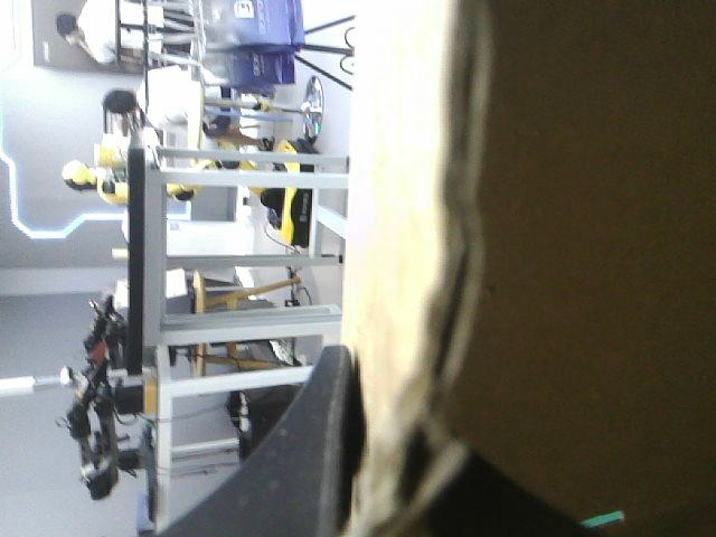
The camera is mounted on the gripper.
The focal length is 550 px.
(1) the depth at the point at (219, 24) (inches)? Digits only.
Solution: 90.0
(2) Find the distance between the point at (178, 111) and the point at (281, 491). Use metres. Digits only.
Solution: 4.586
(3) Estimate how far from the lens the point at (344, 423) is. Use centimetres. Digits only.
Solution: 8.7
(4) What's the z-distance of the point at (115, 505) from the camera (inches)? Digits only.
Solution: 127.4
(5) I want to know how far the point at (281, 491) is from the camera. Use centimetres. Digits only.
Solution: 6.7
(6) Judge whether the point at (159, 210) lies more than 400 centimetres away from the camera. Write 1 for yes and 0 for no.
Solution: 0
